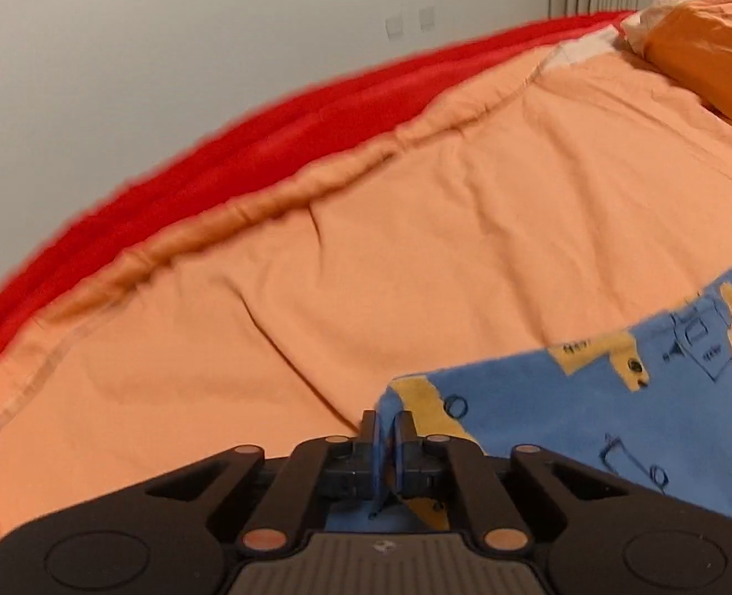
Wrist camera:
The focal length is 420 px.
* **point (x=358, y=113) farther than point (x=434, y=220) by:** 9.1 centimeters.
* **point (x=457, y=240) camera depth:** 22.4 centimeters.
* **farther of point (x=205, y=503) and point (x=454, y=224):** Point (x=454, y=224).
